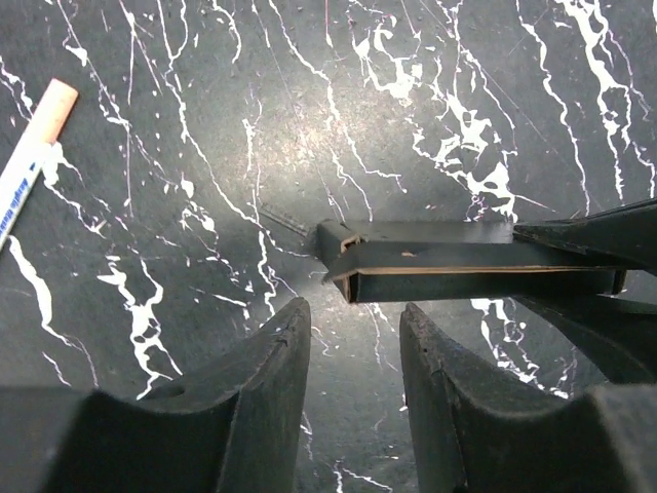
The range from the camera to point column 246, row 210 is 25.1 cm.
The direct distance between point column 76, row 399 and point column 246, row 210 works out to 22.2 cm.
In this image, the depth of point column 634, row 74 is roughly 27.5 cm.
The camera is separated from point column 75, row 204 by 23.9 cm.
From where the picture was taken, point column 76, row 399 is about 3.4 cm away.
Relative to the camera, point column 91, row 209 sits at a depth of 24.1 cm.
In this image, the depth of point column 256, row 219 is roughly 25.2 cm.
